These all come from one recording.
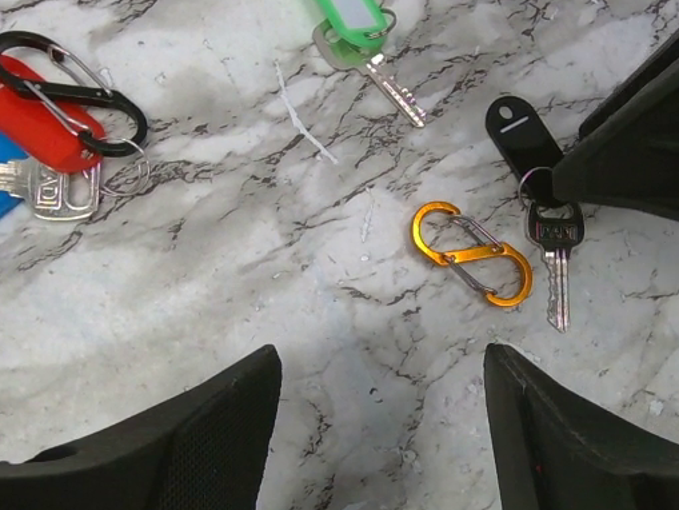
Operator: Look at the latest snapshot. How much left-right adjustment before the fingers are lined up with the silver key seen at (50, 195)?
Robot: left 107 mm
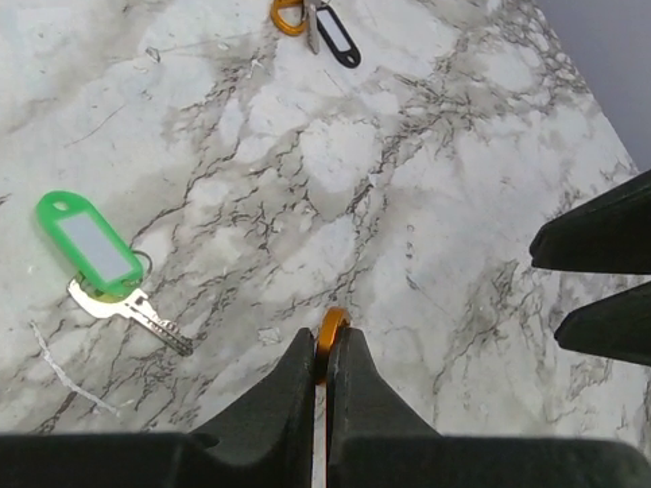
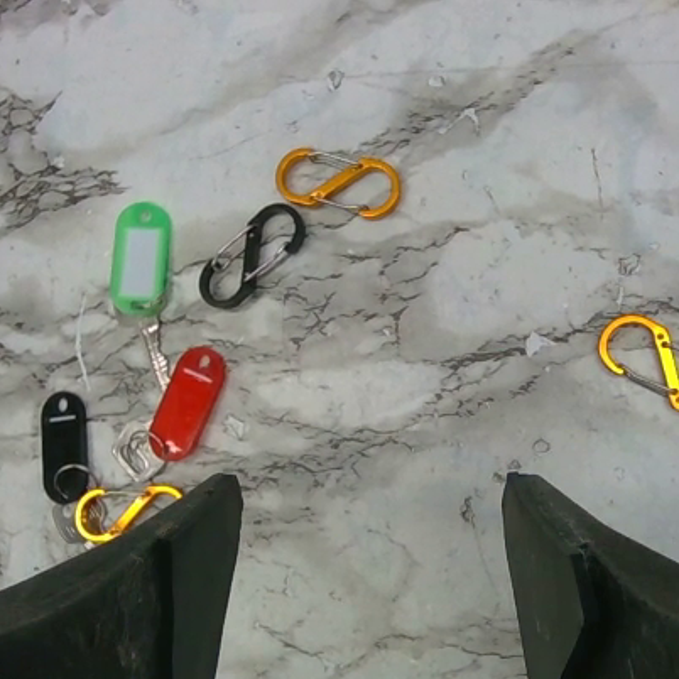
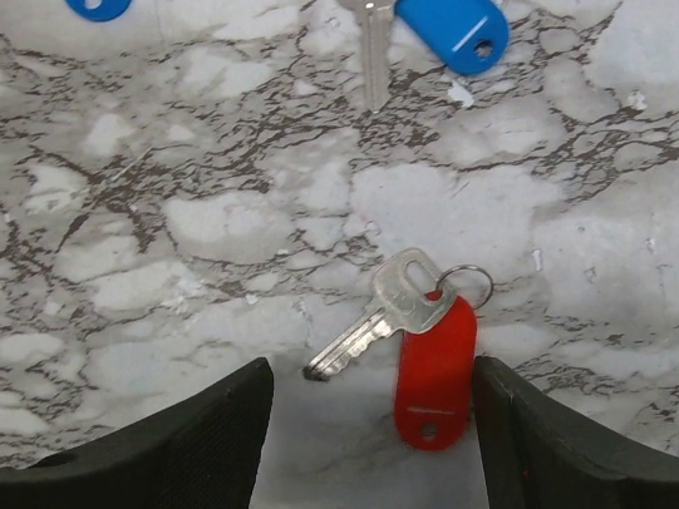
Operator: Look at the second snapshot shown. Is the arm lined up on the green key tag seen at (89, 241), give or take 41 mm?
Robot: no
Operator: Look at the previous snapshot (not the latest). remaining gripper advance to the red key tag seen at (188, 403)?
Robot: about 93 mm
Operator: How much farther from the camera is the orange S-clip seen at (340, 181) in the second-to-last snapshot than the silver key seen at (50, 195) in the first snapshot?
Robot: 91 mm
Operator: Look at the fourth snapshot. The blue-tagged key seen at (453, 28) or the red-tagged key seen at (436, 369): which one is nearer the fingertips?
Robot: the red-tagged key
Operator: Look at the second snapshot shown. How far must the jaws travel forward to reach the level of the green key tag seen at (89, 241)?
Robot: about 57 mm
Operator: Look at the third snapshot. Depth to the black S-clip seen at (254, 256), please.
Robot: about 265 mm
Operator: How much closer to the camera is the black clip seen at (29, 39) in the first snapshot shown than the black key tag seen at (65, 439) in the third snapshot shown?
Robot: 120 mm
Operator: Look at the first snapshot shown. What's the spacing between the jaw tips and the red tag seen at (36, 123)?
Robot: about 130 mm
